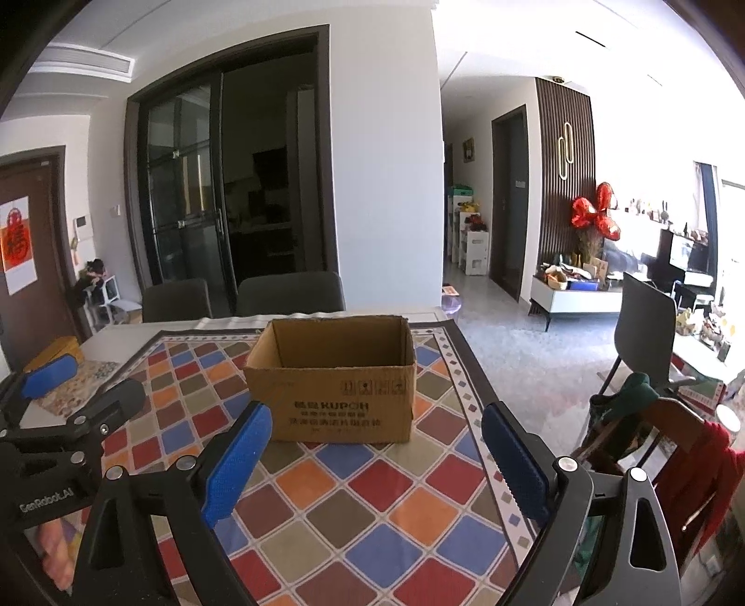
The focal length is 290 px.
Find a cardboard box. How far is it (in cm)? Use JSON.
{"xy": [332, 379], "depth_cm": 35.3}
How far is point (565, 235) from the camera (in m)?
2.173
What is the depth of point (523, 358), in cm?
188.1
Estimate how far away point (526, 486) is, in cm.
7.2
